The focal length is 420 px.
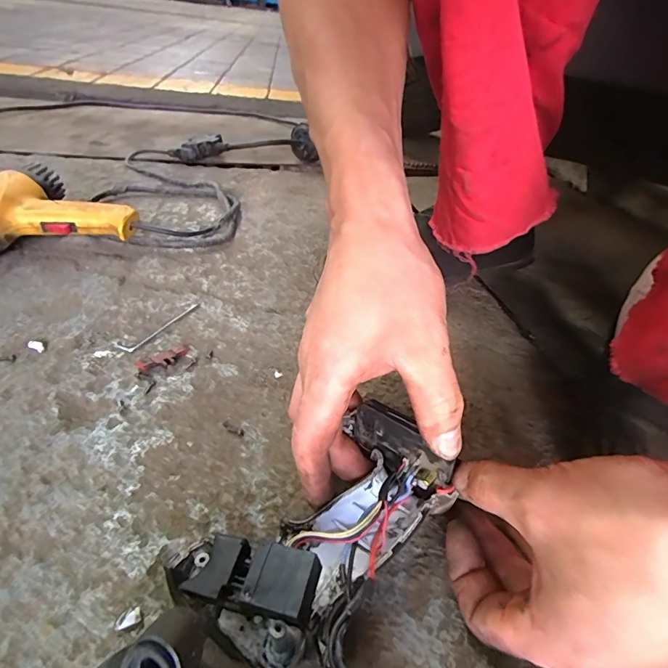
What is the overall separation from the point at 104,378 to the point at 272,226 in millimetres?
330

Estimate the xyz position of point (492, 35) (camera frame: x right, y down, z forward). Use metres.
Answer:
(0.088, -0.166, 0.234)

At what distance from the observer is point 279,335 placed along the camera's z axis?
0.39 metres

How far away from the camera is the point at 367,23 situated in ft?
0.85

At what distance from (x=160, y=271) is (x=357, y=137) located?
0.31 meters

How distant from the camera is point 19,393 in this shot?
0.31m

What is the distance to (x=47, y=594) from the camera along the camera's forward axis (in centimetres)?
20.7

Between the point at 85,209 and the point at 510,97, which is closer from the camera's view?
the point at 510,97

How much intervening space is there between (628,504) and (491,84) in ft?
0.76

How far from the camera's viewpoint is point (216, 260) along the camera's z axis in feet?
1.62

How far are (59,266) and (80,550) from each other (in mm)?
337

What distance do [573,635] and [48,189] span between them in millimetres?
605

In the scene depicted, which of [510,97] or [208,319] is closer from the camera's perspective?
[510,97]

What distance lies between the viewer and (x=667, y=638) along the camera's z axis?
0.14m

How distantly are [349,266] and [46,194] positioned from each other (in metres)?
0.44

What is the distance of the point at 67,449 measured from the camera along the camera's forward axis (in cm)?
27.6

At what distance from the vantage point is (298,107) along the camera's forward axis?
1.11m

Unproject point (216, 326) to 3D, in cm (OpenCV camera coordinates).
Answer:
(-11.0, -0.7, 39.4)

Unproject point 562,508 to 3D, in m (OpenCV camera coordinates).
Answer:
(0.087, 0.067, 0.160)

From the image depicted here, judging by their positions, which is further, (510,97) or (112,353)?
(112,353)

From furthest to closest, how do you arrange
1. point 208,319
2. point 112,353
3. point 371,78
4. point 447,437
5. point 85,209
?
point 85,209, point 208,319, point 112,353, point 371,78, point 447,437

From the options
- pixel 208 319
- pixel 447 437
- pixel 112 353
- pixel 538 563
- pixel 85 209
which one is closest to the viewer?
pixel 538 563

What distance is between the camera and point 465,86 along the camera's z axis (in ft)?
0.82
